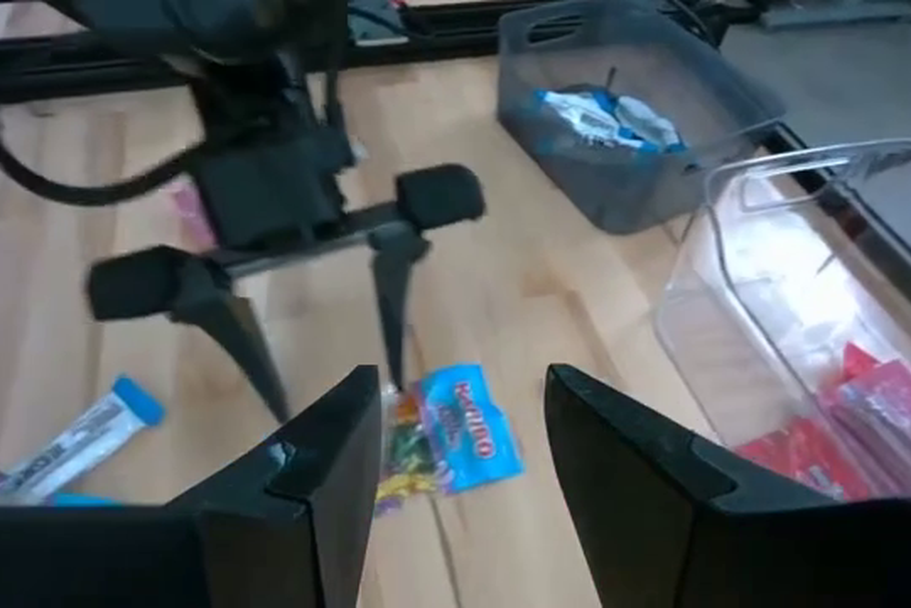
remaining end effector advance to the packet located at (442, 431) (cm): 16
